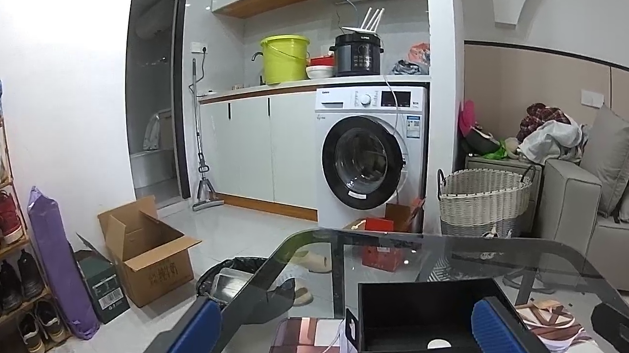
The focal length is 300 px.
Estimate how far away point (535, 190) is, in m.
1.346
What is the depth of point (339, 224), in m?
1.666
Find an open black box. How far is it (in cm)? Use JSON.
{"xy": [425, 339], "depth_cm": 33.7}
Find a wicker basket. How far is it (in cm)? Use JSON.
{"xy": [486, 200], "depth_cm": 108.9}
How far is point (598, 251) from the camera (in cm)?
93.3
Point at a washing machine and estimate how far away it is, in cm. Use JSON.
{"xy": [369, 161], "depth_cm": 155.2}
